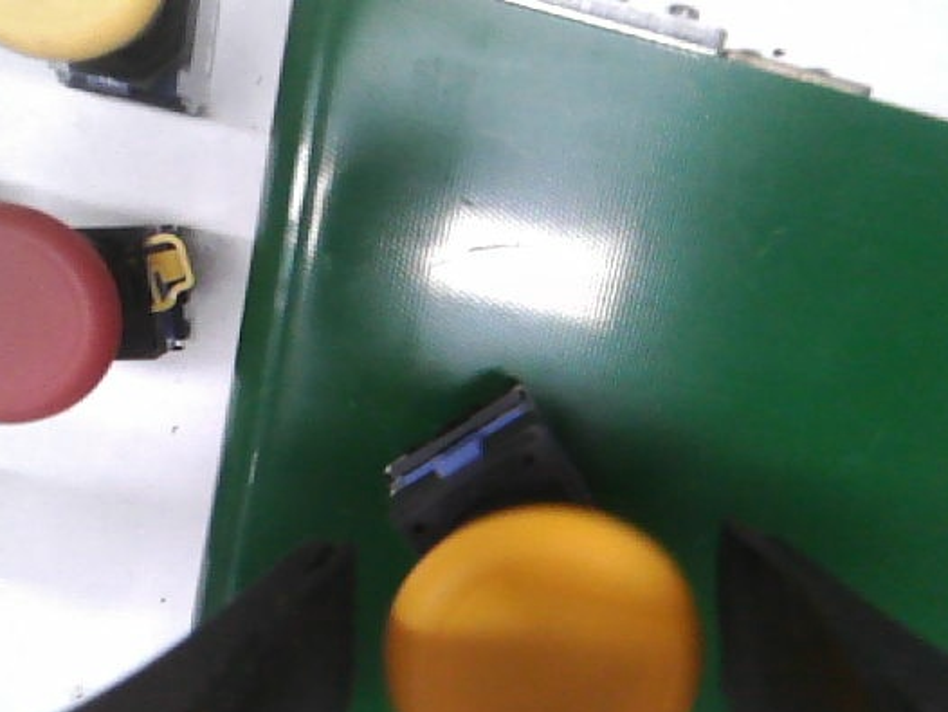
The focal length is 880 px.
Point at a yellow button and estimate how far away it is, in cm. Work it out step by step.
Pixel: (543, 635)
Endpoints: (386, 653), (700, 653)
Size in the image = 700 − 386 = 314 px
Physical size ≈ 4.6 cm
Distance = focal length × physical size / size in the image = 880 × 4.6 / 314 = 12.9 cm
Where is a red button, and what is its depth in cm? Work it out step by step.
Pixel: (38, 307)
Endpoints: (38, 211), (38, 419)
Size in the image = 419 − 211 = 208 px
Physical size ≈ 3.6 cm
Distance = focal length × physical size / size in the image = 880 × 3.6 / 208 = 15.2 cm
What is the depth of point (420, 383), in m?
0.172
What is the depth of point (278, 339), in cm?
16.7
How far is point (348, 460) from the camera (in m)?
0.173
